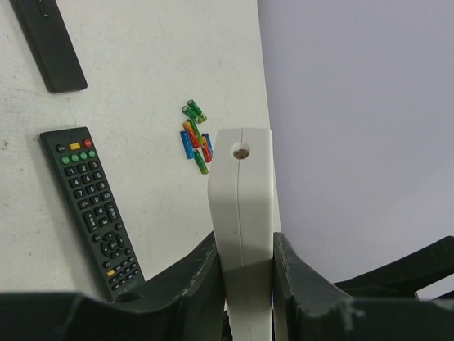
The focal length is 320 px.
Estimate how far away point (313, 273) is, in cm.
9.4
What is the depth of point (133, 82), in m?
0.399
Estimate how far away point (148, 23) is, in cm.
43.1
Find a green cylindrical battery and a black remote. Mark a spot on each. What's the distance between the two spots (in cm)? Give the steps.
Green cylindrical battery: at (199, 159), depth: about 50.8 cm
Black remote: at (69, 147), depth: about 29.7 cm
Gap across the image: about 8.2 cm
Depth gap = 50.8 - 29.7 = 21.1 cm
Total distance = sqrt(gap across the image^2 + depth gap^2) = sqrt(8.2^2 + 21.1^2) = 22.6 cm
